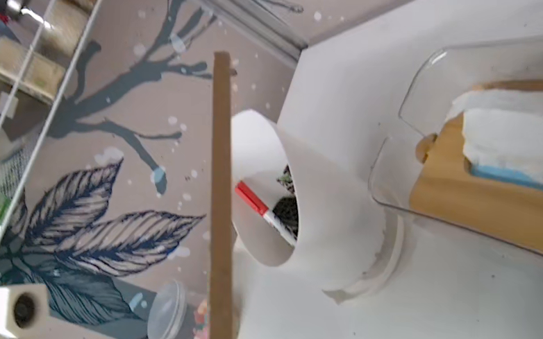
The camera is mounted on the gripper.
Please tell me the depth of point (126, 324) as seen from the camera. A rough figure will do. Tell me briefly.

Close to 0.71 m.

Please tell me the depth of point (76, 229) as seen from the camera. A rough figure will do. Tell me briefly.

Close to 0.68 m.

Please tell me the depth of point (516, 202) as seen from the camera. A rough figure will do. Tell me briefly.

Close to 0.32 m.

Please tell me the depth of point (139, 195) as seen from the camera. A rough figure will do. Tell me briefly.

Close to 0.73 m.

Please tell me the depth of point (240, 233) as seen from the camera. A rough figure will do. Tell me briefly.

Close to 0.47 m.

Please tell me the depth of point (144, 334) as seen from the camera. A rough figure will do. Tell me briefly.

Close to 0.72 m.

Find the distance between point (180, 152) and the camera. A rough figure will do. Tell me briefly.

About 0.77 m.

